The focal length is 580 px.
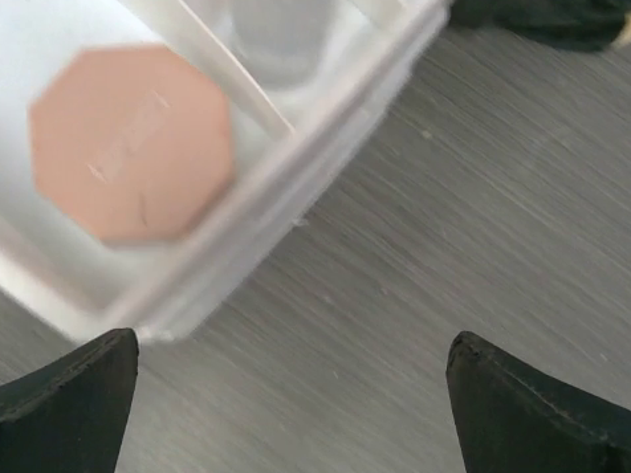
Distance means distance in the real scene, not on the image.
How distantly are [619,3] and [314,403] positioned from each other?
1.108 feet

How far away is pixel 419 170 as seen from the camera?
438 mm

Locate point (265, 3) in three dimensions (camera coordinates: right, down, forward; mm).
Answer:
(-15, -72, 181)

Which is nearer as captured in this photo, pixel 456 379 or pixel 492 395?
pixel 492 395

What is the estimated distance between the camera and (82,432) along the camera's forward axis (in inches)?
4.34

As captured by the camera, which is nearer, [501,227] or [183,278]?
[183,278]

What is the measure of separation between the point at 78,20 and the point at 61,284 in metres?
0.102

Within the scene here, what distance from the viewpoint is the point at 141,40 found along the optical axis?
218mm

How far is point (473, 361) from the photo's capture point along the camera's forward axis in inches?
4.96

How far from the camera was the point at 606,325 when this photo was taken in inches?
17.16

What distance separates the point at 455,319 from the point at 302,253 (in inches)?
4.84

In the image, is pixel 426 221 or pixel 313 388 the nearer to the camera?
pixel 313 388

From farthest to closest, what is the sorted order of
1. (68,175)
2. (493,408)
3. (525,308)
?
(525,308)
(68,175)
(493,408)

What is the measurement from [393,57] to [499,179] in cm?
23.9

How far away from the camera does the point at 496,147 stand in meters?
0.448

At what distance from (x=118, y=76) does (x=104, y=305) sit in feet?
0.246

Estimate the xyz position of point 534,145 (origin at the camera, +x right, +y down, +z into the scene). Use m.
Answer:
(0.170, -0.070, 0.452)

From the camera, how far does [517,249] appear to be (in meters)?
0.437

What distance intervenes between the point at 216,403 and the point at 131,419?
5.9cm

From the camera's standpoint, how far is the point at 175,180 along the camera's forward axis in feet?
0.599

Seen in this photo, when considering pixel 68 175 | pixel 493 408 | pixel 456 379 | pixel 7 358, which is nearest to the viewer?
pixel 493 408

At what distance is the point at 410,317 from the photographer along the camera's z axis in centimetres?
42.0

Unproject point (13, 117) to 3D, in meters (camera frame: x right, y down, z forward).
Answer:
(-0.109, -0.043, 0.207)
